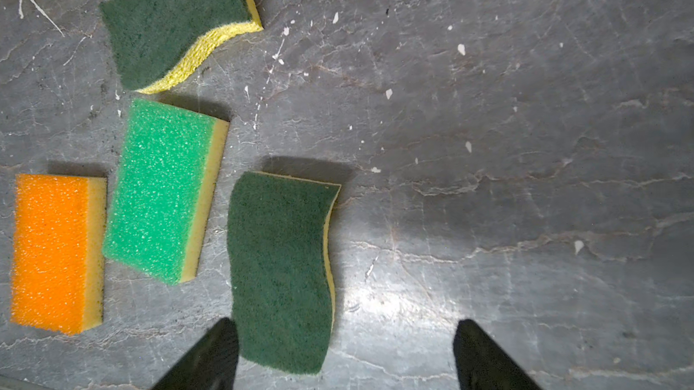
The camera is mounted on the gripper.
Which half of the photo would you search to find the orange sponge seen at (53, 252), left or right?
left
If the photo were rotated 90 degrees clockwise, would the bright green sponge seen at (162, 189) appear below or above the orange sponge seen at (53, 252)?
below
